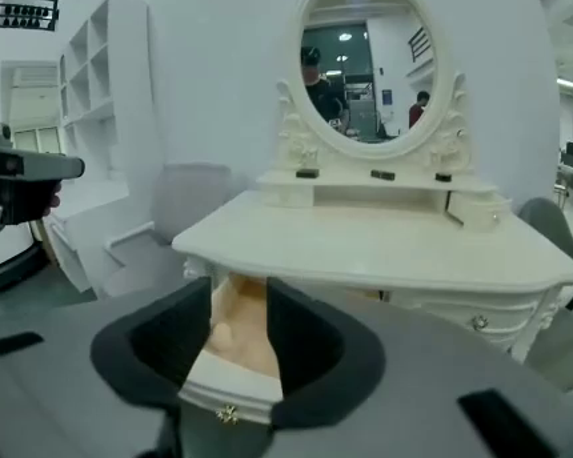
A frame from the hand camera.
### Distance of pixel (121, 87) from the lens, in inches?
23 in

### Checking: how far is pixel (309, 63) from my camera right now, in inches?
22 in

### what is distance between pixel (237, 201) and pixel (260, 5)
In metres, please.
0.79 m

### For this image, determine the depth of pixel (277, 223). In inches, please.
22 in

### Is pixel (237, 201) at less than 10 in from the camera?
no

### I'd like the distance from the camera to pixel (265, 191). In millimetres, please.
646 mm

